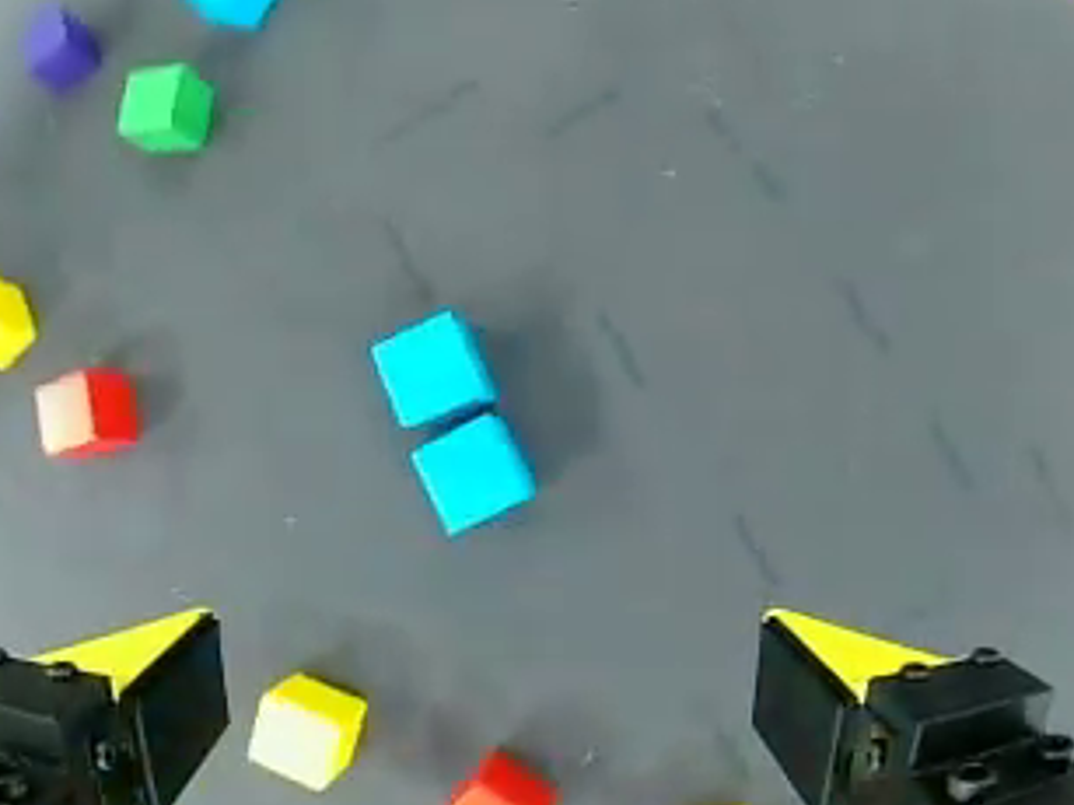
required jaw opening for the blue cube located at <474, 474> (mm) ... 32
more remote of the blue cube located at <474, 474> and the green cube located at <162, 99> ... green cube
